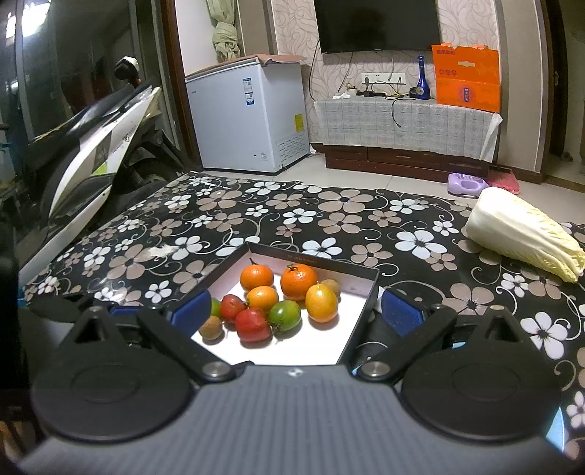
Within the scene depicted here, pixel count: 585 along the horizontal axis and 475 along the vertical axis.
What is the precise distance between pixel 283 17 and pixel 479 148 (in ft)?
6.168

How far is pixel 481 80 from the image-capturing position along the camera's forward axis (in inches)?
43.60

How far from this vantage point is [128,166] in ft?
3.601

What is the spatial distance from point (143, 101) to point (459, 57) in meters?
1.672

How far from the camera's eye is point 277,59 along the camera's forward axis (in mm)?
1620

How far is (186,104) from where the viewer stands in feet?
6.655

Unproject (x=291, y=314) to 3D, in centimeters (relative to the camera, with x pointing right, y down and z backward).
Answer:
(-0.5, 8.6, -25.3)

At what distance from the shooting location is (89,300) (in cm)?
16.4

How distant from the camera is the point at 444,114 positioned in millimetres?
1339

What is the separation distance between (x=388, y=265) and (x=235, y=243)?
0.766 feet

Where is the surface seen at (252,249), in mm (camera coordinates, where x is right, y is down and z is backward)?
(-58, 31, -347)

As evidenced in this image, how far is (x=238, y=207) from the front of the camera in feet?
1.761

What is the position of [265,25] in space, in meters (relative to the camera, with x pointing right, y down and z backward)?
(-0.274, -1.759, -1.916)

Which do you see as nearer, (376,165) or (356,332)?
(356,332)

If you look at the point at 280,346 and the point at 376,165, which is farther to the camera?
the point at 376,165

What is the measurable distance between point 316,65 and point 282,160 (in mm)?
878

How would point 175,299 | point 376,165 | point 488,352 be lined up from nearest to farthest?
point 488,352 < point 175,299 < point 376,165

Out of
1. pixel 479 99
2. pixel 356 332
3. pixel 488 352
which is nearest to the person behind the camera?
pixel 488 352

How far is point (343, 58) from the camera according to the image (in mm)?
1838

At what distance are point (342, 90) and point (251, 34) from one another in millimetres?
1031

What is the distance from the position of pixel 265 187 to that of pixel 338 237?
260 mm

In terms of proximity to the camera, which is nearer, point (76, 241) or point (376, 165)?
point (76, 241)

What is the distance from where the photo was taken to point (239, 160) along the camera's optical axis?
2069 millimetres
